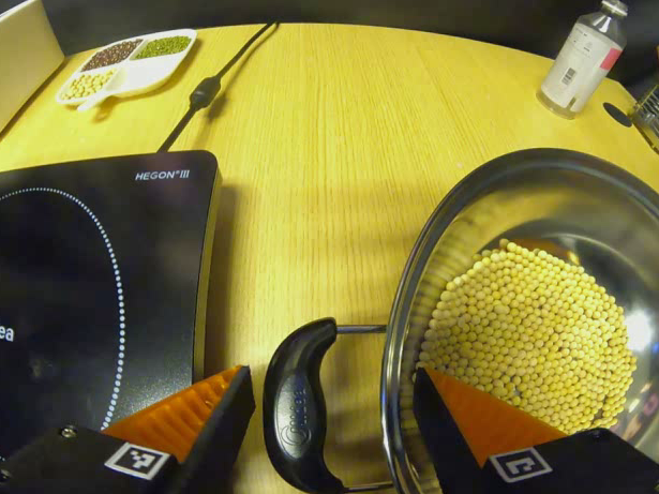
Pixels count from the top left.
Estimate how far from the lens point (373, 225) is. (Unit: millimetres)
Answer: 225
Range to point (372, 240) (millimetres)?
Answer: 219
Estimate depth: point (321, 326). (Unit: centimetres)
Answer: 13.0
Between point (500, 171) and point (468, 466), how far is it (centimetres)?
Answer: 14.4
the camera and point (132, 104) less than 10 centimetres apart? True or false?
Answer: false
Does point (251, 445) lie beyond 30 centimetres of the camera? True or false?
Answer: false
